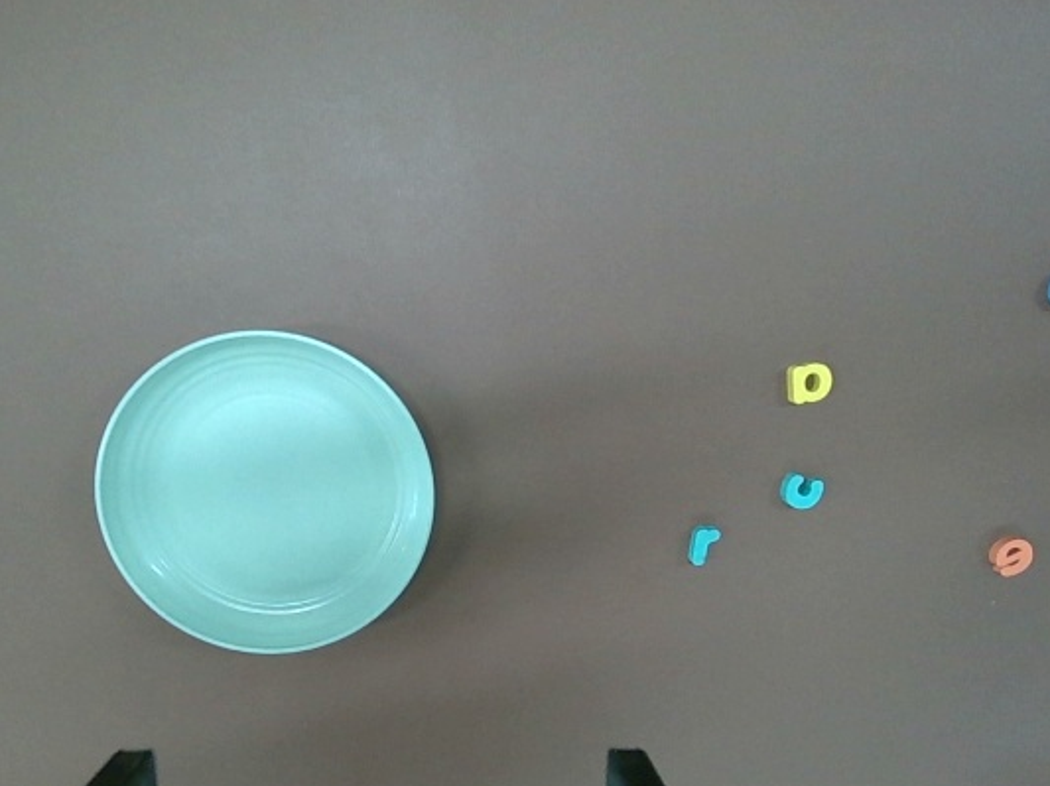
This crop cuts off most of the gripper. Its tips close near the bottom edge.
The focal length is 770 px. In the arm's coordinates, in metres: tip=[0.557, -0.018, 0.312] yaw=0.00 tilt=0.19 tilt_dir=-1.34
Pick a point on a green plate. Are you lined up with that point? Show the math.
Green plate: at (264, 483)
Spot straight below the gripper: (391, 443)
Gap right in the picture ≈ -0.077 m
Gap up in the picture ≈ -0.024 m
Picture right, in the arm's axes = (cos(yaw), sin(yaw)) = (cos(0.00), sin(0.00)) = (1.000, 0.000)
Picture up, in the arm's axes = (-sin(yaw), cos(yaw)) = (0.000, 1.000)
Move = gap right * picture right + gap up * picture up = -0.077 * (1.000, 0.000) + (-0.024) * (0.000, 1.000) = (-0.077, -0.024) m
Goal = tip + move = (0.557, -0.018) + (-0.077, -0.024) = (0.480, -0.042) m
Distance to move = sqrt((-0.077)^2 + (-0.024)^2) = 0.081 m
Lined up (within 0.02 m)? 0.081 >= 0.02, so no
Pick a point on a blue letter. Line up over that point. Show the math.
Blue letter: at (800, 489)
Spot straight below the gripper: (391, 443)
Gap right in the picture ≈ 0.264 m
Gap up in the picture ≈ -0.039 m
Picture right, in the arm's axes = (cos(yaw), sin(yaw)) = (cos(0.00), sin(0.00)) = (1.000, 0.000)
Picture up, in the arm's axes = (-sin(yaw), cos(yaw)) = (0.000, 1.000)
Move = gap right * picture right + gap up * picture up = 0.264 * (1.000, 0.000) + (-0.039) * (0.000, 1.000) = (0.264, -0.039) m
Goal = tip + move = (0.557, -0.018) + (0.264, -0.039) = (0.821, -0.057) m
Distance to move = sqrt(0.264^2 + (-0.039)^2) = 0.267 m
Already lined up (within 0.02 m)? 0.267 >= 0.02, so no
